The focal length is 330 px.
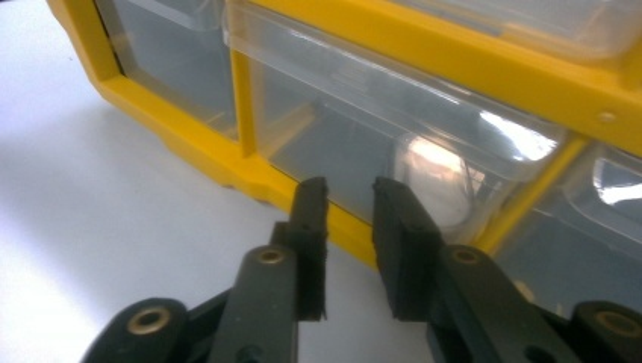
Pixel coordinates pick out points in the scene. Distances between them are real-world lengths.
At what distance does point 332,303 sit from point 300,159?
0.231ft

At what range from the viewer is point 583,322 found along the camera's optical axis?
57 mm

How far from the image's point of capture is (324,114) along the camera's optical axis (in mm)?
137

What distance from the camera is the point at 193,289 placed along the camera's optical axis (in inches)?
6.03

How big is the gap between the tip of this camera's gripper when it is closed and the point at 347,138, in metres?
0.04

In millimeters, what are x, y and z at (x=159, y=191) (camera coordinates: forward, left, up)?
(190, 93, -6)

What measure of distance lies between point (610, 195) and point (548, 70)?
0.03 metres

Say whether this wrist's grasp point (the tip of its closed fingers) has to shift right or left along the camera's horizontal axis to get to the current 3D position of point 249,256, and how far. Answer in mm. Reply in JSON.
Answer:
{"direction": "left", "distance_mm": 24}

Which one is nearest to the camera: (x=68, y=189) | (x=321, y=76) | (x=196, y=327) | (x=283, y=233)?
(x=196, y=327)

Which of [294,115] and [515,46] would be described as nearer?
[515,46]

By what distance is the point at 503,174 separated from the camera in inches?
3.73

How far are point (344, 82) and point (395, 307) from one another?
7.1 centimetres

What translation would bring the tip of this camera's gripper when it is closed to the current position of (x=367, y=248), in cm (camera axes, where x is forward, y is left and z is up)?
(4.0, -1.3, -2.5)

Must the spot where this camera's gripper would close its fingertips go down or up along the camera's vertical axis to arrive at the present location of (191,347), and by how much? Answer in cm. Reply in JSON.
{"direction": "down", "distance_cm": 2.4}

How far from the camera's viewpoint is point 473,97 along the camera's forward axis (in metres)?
0.09

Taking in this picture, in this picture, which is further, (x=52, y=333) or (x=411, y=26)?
(x=52, y=333)

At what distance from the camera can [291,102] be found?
0.14 meters

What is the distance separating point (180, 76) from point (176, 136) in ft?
0.11

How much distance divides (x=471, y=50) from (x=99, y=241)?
0.598 ft

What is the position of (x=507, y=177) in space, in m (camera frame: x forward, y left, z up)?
(0.095, -0.054, 0.001)

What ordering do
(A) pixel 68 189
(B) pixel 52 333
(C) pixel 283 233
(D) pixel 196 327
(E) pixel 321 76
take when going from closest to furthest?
(D) pixel 196 327, (C) pixel 283 233, (E) pixel 321 76, (B) pixel 52 333, (A) pixel 68 189

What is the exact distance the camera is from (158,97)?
0.21 m

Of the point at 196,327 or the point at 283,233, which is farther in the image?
the point at 283,233

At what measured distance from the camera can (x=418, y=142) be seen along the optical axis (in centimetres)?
11.5

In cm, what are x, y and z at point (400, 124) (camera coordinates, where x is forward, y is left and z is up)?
(10.6, -2.6, 1.8)

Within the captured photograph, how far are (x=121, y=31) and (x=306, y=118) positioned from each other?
13.0cm

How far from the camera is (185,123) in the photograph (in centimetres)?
19.5
